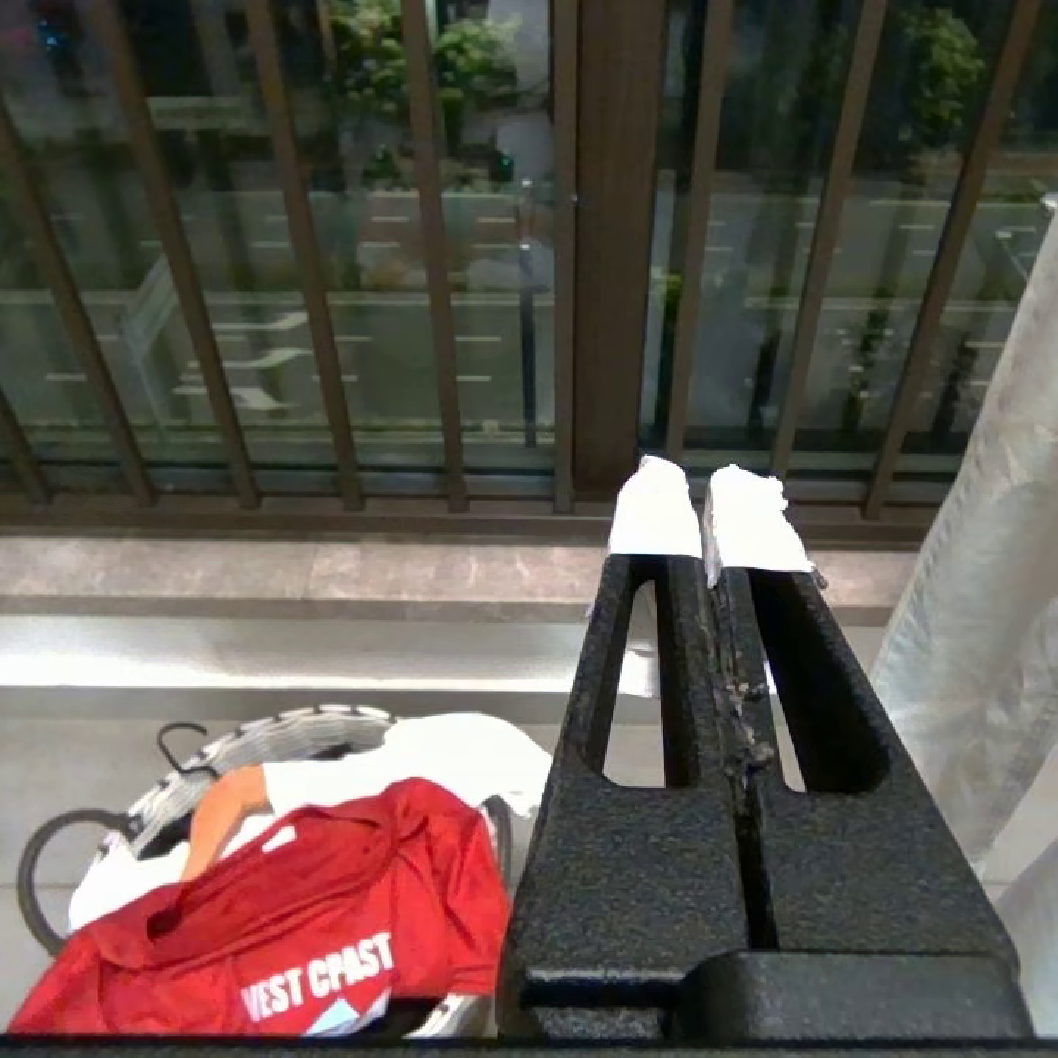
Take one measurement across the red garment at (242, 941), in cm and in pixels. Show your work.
Physical size ≈ 38.5 cm
Edges: (26, 998), (497, 874)
Size in pixels = √((497 - 26)² + (998 - 874)²) = 487 px
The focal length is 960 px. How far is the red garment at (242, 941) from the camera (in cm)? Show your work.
Depth = focal length × physical size / size in pixels = 960 × 38.5 / 487 = 75.9 cm
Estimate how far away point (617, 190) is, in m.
0.910
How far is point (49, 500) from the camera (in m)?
1.155
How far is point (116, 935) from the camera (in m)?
0.760
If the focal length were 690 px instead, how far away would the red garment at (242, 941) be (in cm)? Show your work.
Depth = focal length × physical size / size in pixels = 690 × 38.5 / 487 = 54.5 cm
